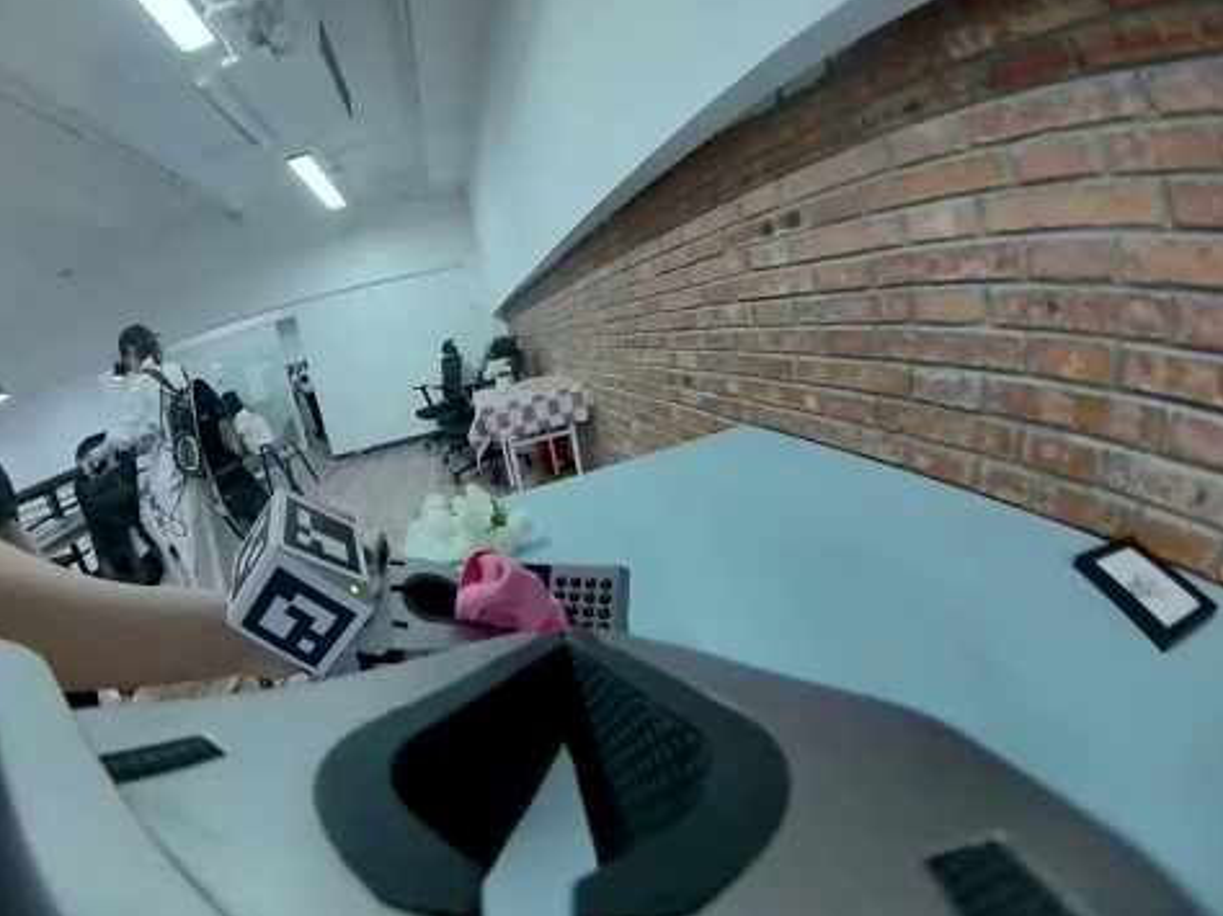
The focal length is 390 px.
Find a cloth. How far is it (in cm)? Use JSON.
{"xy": [509, 592], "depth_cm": 25.3}
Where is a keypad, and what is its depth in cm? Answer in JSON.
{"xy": [592, 597], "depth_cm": 30.8}
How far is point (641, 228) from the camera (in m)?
1.161
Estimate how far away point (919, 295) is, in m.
0.443
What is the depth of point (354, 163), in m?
3.150
